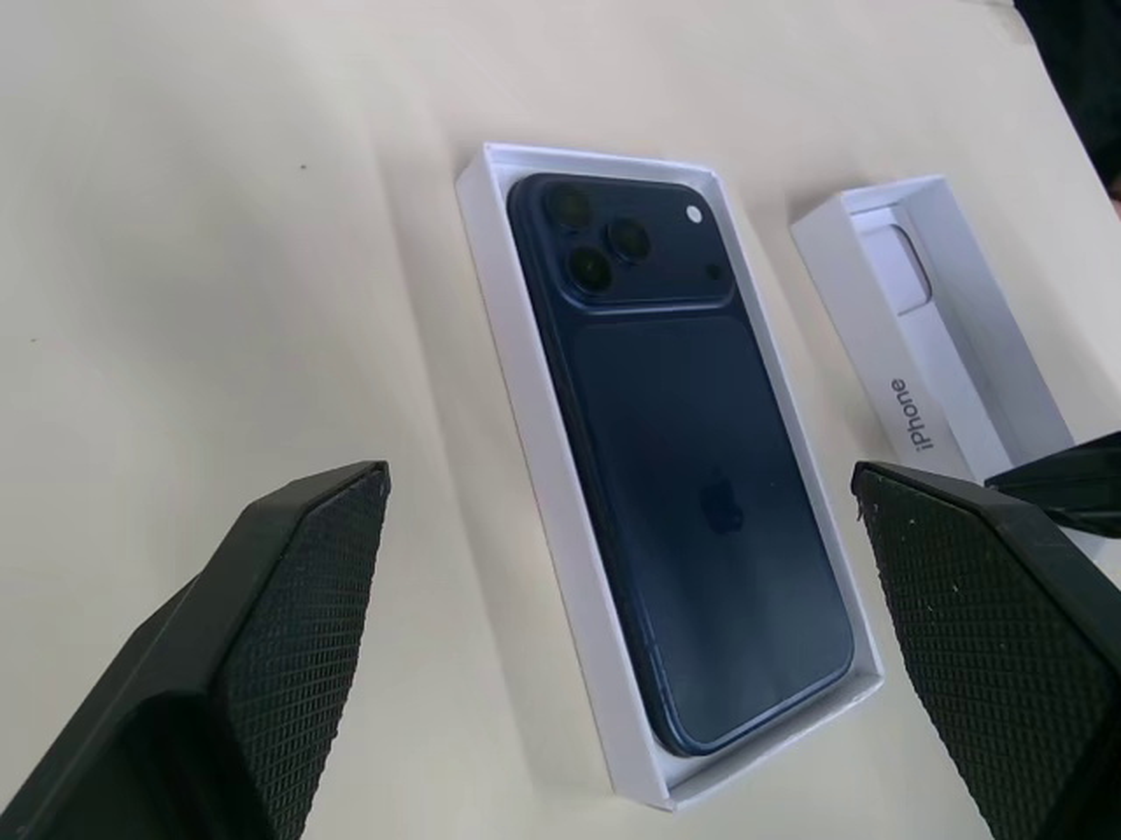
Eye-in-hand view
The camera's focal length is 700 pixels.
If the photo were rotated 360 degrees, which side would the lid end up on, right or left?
right

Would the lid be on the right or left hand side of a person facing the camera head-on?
left

